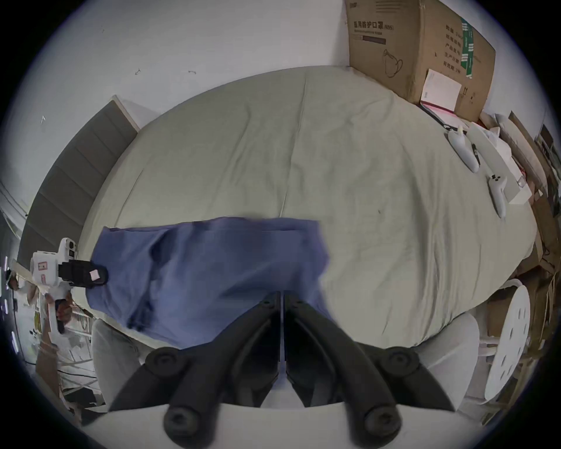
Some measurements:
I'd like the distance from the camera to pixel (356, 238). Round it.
19 cm
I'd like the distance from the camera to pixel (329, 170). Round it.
25 cm
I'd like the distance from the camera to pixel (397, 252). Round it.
17 cm
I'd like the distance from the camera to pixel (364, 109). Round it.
33 cm
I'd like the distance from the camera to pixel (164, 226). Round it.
26 cm
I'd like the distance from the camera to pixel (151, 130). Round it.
63 cm
